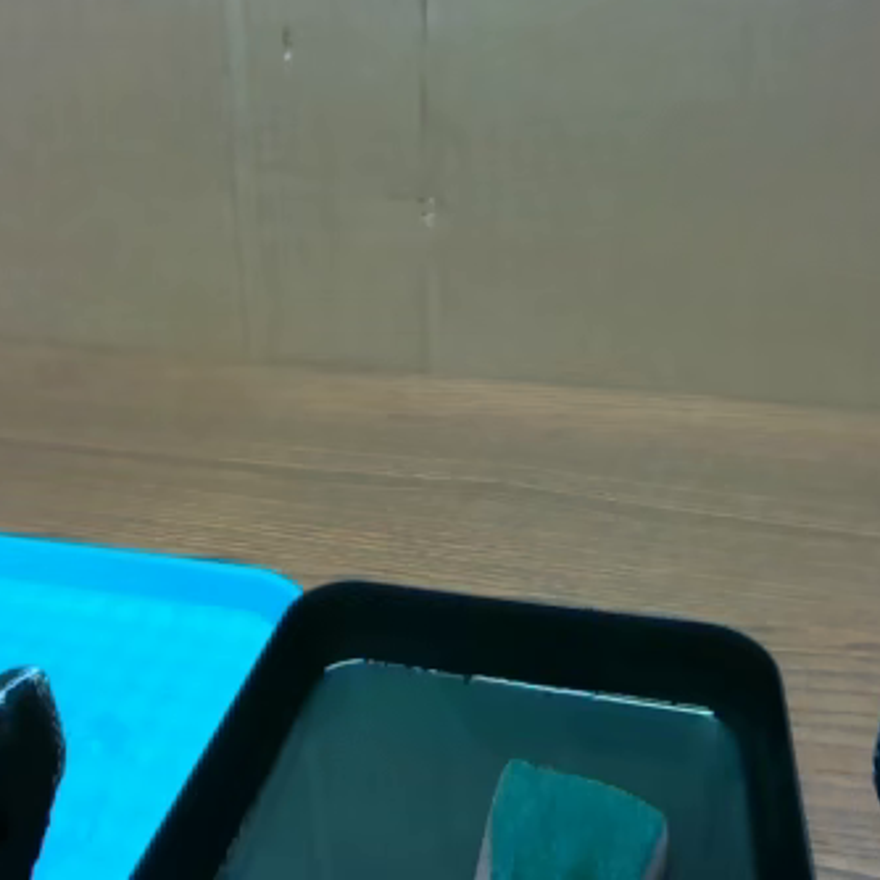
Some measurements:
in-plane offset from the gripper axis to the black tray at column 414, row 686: 21 millimeters to the left, 180 millimeters down
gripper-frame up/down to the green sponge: 154 millimeters down
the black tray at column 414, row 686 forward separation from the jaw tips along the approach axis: 199 millimeters
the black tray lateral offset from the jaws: 21 millimeters to the left
